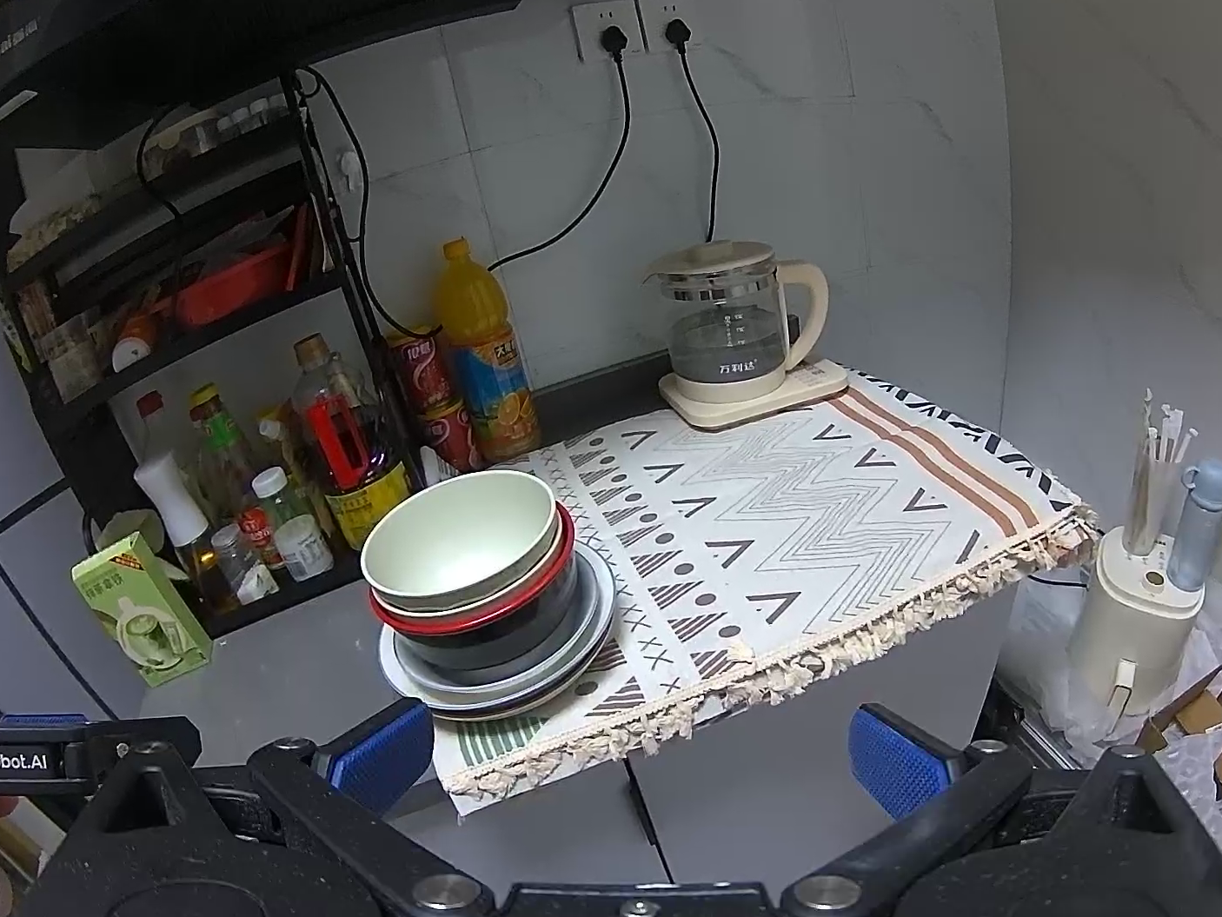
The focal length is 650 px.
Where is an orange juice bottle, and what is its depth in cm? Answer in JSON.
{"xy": [472, 307], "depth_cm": 67.1}
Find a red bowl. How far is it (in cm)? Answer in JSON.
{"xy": [530, 585], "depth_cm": 42.2}
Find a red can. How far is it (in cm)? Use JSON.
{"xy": [419, 366], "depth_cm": 70.5}
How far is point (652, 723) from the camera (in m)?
0.463
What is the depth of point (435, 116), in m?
0.602
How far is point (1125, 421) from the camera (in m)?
0.923
